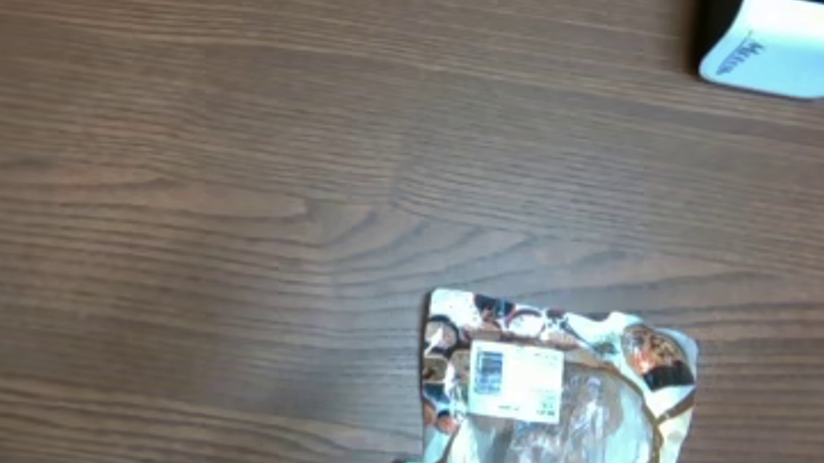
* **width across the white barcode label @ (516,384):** 4.6 centimeters
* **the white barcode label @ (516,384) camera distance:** 39.7 centimeters
